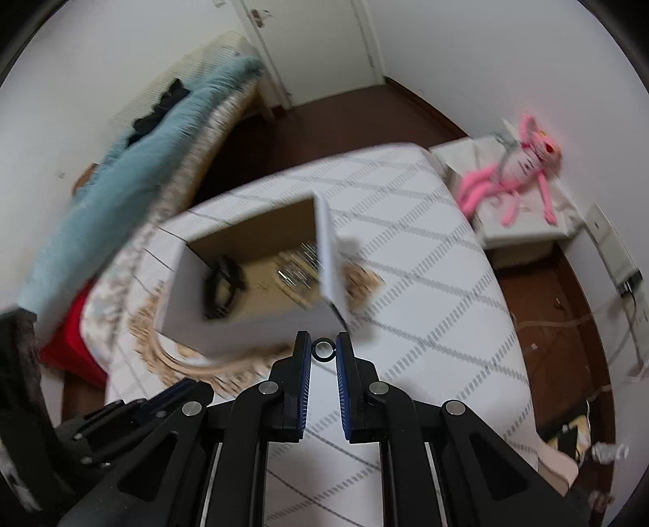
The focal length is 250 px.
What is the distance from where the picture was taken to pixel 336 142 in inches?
49.21

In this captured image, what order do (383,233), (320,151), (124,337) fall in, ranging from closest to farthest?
(383,233)
(124,337)
(320,151)

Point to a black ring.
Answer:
[323, 350]

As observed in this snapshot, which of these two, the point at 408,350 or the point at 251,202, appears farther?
the point at 251,202

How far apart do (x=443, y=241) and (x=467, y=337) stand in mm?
105

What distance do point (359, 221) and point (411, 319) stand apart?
13.4 centimetres

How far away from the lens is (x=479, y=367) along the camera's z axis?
16.8 cm

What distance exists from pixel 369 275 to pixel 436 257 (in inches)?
2.82

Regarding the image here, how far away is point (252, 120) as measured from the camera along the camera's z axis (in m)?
1.874

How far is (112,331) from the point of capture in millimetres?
358

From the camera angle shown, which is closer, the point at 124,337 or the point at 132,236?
the point at 124,337

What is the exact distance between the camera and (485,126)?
2.300 feet

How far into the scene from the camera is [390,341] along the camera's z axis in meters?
0.207

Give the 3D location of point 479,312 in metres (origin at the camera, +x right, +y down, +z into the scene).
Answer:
(0.141, 0.033, 0.192)

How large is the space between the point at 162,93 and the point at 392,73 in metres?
1.736

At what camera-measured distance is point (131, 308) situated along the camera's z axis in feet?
1.145

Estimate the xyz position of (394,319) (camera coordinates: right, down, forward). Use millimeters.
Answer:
(64, 40, 216)

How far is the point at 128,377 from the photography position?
0.271 metres
